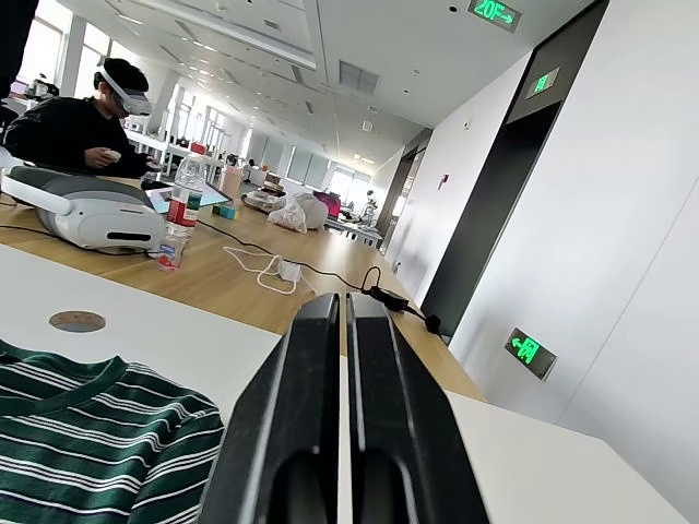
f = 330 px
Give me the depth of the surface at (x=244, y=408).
approximately 2.4 in
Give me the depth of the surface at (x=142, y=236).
approximately 23.7 in
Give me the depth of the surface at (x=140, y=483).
approximately 8.6 in
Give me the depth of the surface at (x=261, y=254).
approximately 35.8 in
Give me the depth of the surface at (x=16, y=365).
approximately 10.5 in
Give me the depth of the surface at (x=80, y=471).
approximately 8.5 in
